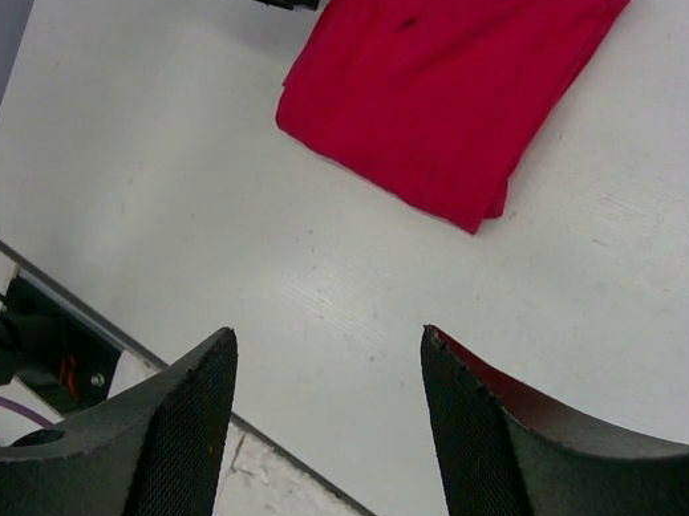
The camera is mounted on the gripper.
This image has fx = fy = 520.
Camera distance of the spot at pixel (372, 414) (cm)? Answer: 43.7
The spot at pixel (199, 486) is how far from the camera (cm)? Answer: 10.6
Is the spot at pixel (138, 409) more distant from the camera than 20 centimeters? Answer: no
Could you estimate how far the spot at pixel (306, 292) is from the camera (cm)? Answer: 46.8
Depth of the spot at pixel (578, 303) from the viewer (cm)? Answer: 37.7
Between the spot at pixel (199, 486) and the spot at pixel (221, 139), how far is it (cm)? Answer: 45.1
